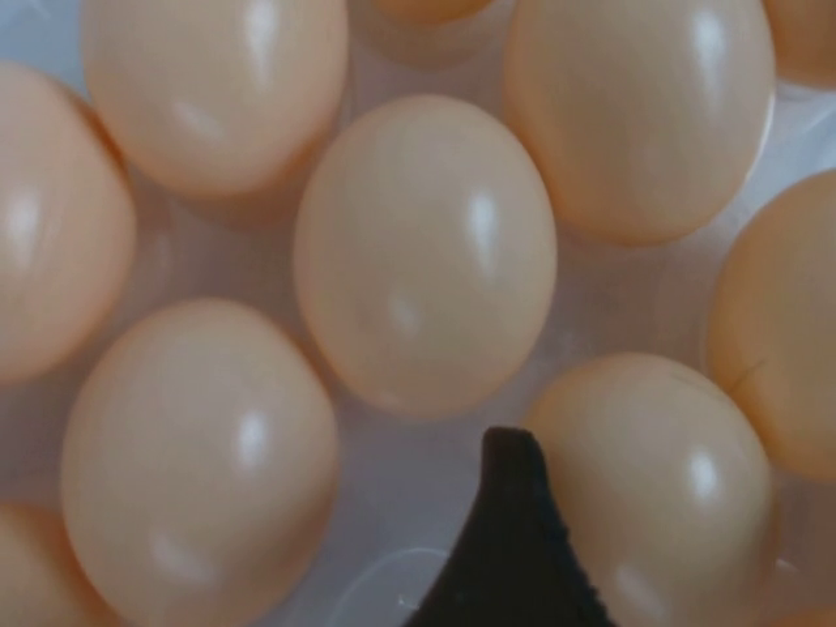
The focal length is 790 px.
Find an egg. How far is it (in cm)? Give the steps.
Pixel: (199, 466)
Endpoints: (63, 463), (337, 463)
Size in the image = 337 − 63 = 274 px
Physical size ≈ 4.0 cm
Depth = focal length × physical size / size in the image = 790 × 4.0 / 274 = 11.5 cm
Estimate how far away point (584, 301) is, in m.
0.153
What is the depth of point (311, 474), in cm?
11.9
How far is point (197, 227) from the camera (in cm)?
15.4
